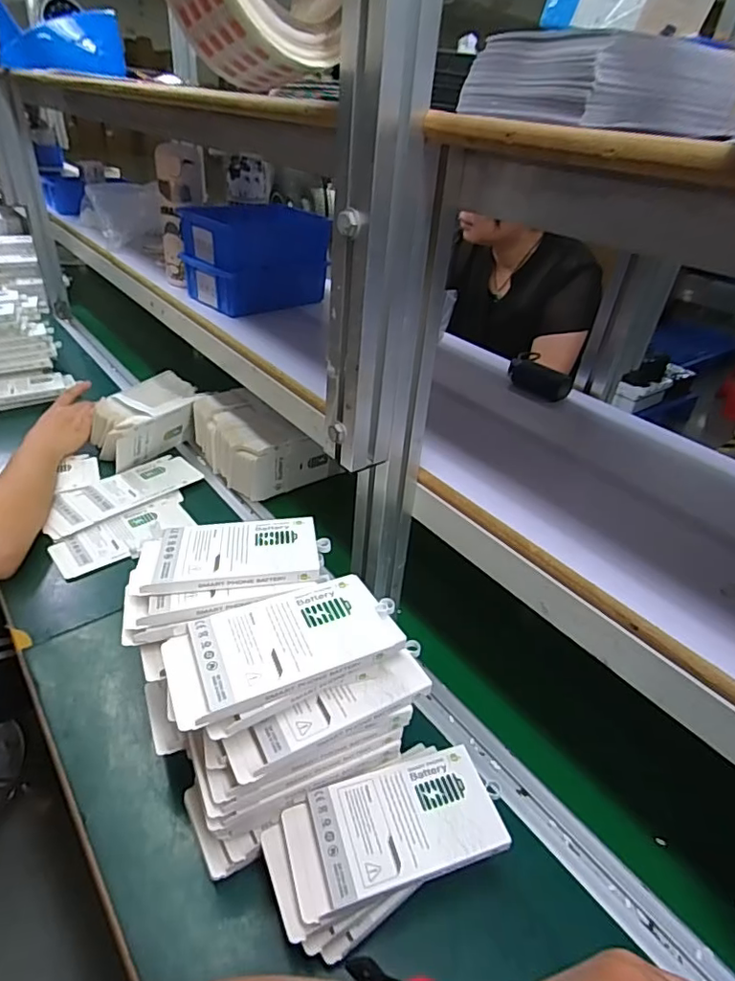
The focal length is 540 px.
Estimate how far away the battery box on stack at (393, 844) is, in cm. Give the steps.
Opposite edges: (299, 908), (508, 831)
Real size ≈ 16.6 cm
Apparent size = sqrt((508 - 299)^2 + (908 - 831)^2) = 223 px
Distance = focal length * real size / apparent size = 540 * 16.6 / 223 = 40.2 cm
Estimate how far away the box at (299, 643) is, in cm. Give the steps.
Opposite edges: (170, 694), (389, 609)
Real size ≈ 17.2 cm
Apparent size = sqrt((389 - 170)^2 + (694 - 609)^2) = 235 px
Distance = focal length * real size / apparent size = 540 * 17.2 / 235 = 39.5 cm
